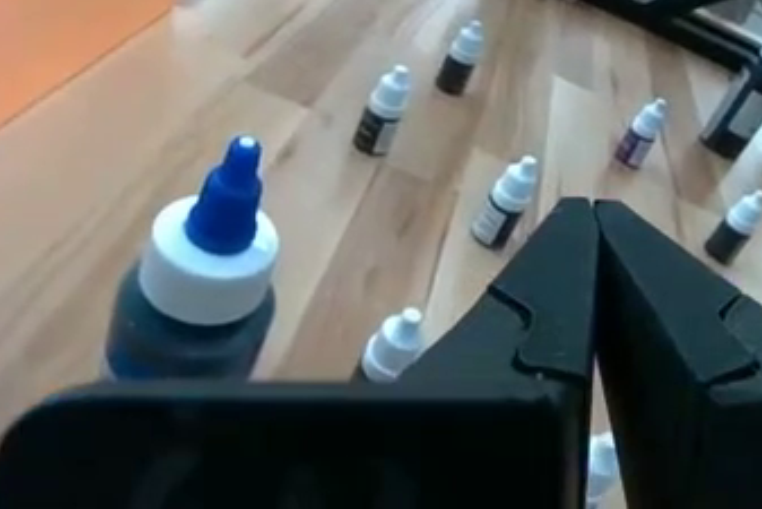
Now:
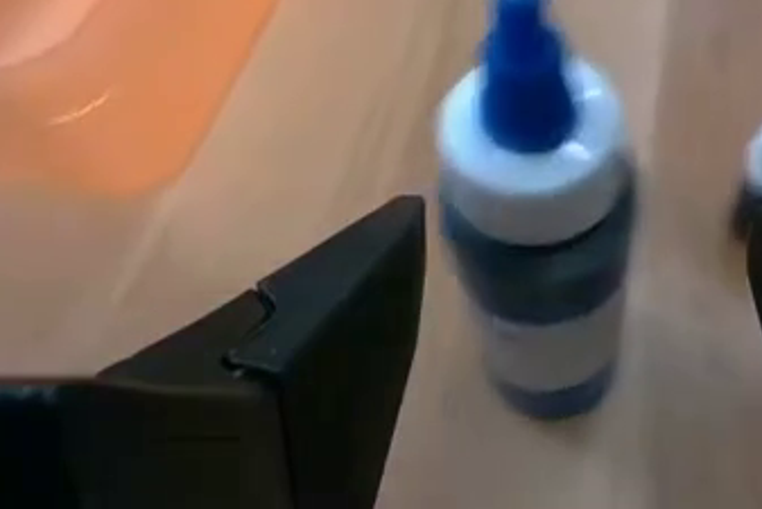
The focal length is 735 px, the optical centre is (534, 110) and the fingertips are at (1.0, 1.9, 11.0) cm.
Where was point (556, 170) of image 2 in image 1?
[226, 268]
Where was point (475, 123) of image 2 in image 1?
[183, 222]
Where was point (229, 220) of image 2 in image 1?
out of view
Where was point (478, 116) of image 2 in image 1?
[187, 218]
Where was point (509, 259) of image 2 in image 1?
[159, 329]
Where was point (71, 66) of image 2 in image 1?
out of view
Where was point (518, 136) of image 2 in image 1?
[210, 239]
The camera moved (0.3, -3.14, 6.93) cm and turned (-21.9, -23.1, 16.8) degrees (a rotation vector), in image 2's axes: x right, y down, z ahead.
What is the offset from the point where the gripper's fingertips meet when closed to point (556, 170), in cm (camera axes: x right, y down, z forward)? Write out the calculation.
Match in image 1: (226, 268)
Lens distortion: small
Corrected for the turn = (226, 268) rotated by (21.9, 23.1, -16.8) degrees = (554, 16)
Disparity in y = 16 - 170 = -154 px
Pixels from centre = 16 - 110 = -94 px
Depth = (focal length * move down - pixels from centre * move ahead) / disparity = (735 * (-3.14) - (-94) * 6.93) / (-154) = (-2307.9 - (-651.42)) / (-154) = -1656.48 / (-154) = 10.8 cm
Right of the camera = (x - centre x) * depth / focal length = (556 - 534) * 10.8 / 735 = 0.3 cm
Down from the camera = (y - centre y) * depth / focal length = (170 - 110) * 10.8 / 735 = 0.9 cm
From the fingertips = (right, down, depth) - fingertips = (0.3, 0.9, 10.8) - (1.0, 1.9, 11.0) = (-0.7, -1.0, -0.2) cm
Between the fingers? maybe
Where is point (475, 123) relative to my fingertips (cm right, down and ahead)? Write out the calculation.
Match in image 1: (183, 222)
Lens distortion: small
Corrected for the turn = (183, 222) rotated by (21.9, 23.1, -16.8) degrees = (505, -13)
Disparity in y = -13 - 123 = -136 px
Pixels from centre = -13 - 110 = -123 px
Depth = (focal length * move down - pixels from centre * move ahead) / disparity = (735 * (-3.14) - (-123) * 6.93) / (-136) = (-2307.9 - (-852.39)) / (-136) = -1455.51 / (-136) = 10.7 cm
Right of the camera = (x - centre x) * depth / focal length = (475 - 534) * 10.7 / 735 = -0.9 cm
Down from the camera = (y - centre y) * depth / focal length = (123 - 110) * 10.7 / 735 = 0.2 cm
From the fingertips = (right, down, depth) - fingertips = (-0.9, 0.2, 10.7) - (1.0, 1.9, 11.0) = (-1.9, -1.7, -0.3) cm
Between the fingers? maybe
